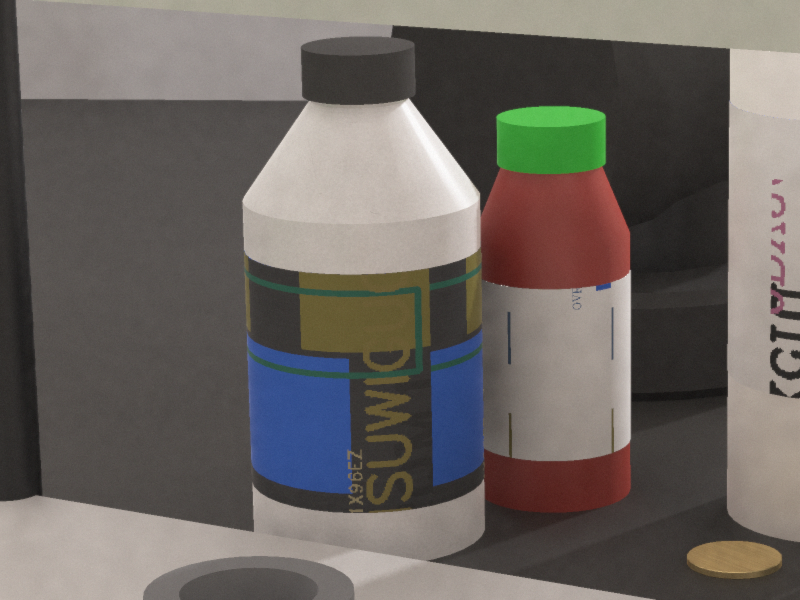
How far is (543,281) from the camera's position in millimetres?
802

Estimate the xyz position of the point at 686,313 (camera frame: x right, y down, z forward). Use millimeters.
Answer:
(89, 4, 911)

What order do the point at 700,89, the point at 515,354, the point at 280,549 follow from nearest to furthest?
the point at 280,549 < the point at 515,354 < the point at 700,89

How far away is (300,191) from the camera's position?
2.503ft

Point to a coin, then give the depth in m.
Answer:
[734, 560], 0.771 m

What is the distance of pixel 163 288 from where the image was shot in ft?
3.52

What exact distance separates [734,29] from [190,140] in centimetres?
92.7

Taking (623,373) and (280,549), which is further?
(623,373)

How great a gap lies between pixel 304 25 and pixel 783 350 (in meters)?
0.67

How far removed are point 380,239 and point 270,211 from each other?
1.23 inches

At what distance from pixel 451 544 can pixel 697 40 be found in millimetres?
375

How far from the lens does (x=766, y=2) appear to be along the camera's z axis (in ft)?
1.38

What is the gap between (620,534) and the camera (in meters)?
0.80

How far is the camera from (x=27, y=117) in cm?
140.1

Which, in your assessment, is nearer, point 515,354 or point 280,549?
point 280,549

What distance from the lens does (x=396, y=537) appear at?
2.550ft

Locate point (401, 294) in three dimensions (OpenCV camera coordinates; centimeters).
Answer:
(0.0, -0.1, 76.2)

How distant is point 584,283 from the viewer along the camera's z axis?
80.4cm
